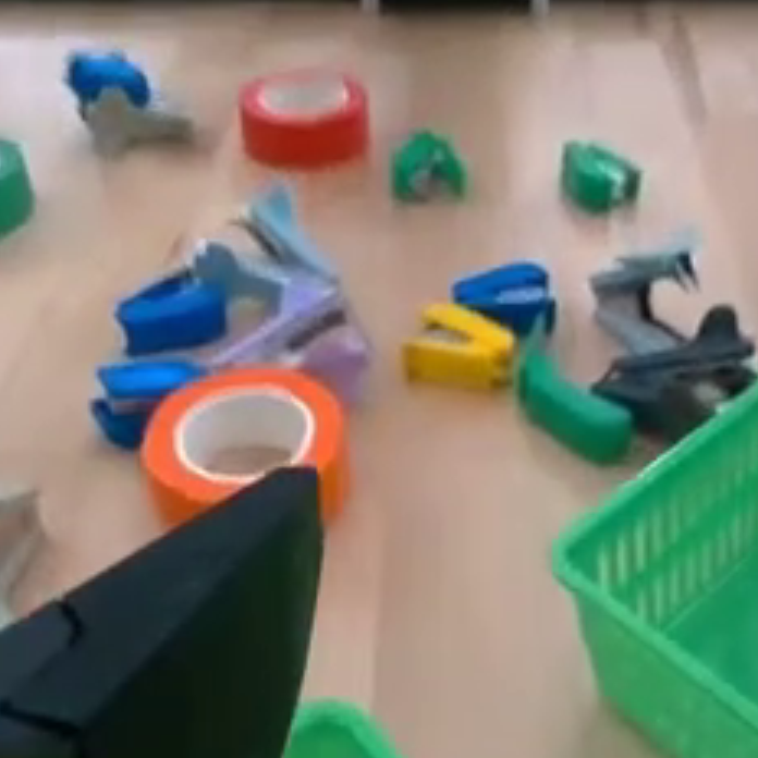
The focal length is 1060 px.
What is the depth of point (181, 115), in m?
0.523
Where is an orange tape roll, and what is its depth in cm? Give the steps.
Pixel: (249, 419)
Endpoints: (141, 447), (344, 443)
Size in pixels = √((344 − 141)² + (447 − 443)²) = 203 px
True size ≈ 6.1 cm
Depth = focal length × true size / size in pixels = 1060 × 6.1 / 203 = 31.9 cm
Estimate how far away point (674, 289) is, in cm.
43.2
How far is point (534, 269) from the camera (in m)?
0.411
